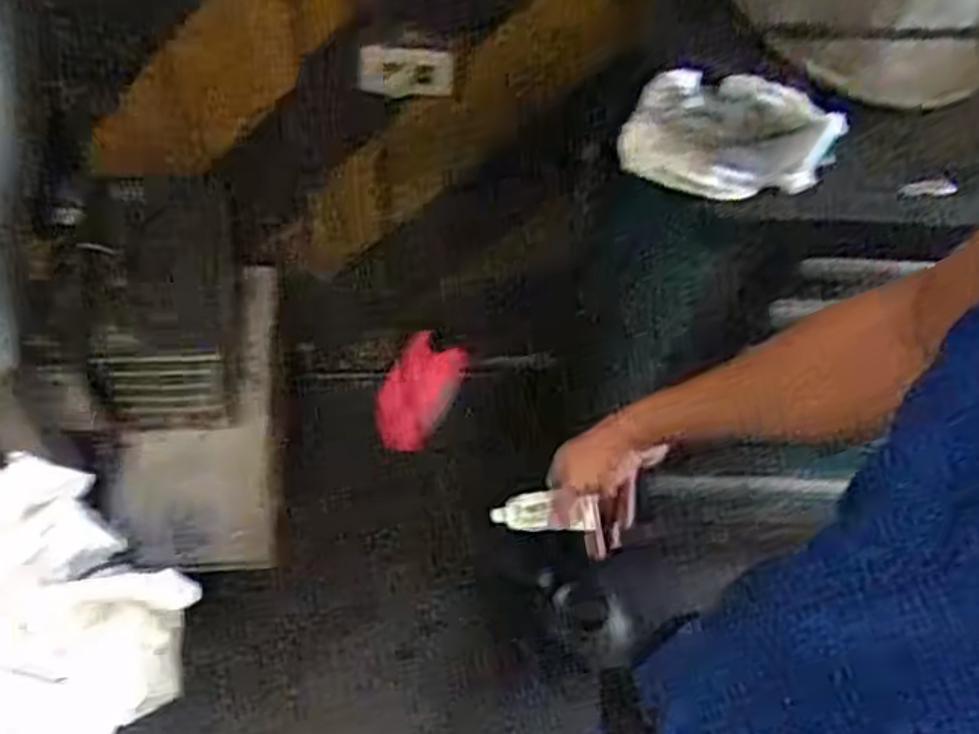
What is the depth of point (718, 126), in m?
0.794
